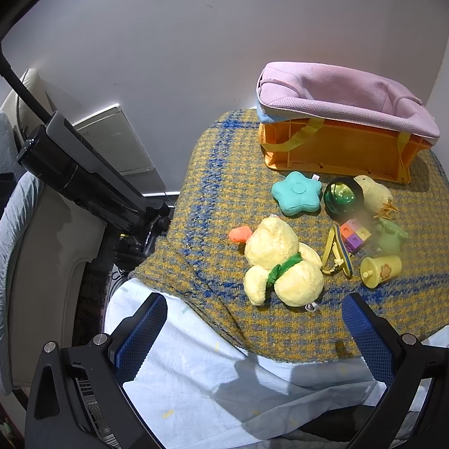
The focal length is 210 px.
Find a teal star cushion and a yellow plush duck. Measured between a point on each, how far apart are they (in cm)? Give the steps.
Teal star cushion: pixel (295, 193), depth ≈ 31.6 cm
Yellow plush duck: pixel (284, 262), depth ≈ 24.5 cm
Offset in the image plane ≈ 9.8 cm
Depth offset = 31.6 − 24.5 = 7.1 cm
Total distance = √(offset in the image plane² + depth offset²) = √(9.8² + 7.1²) = 12.1 cm
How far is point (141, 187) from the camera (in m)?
0.85
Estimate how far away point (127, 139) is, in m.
0.60
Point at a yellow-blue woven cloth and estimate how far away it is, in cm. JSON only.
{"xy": [196, 264], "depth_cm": 30.0}
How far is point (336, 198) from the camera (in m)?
0.29
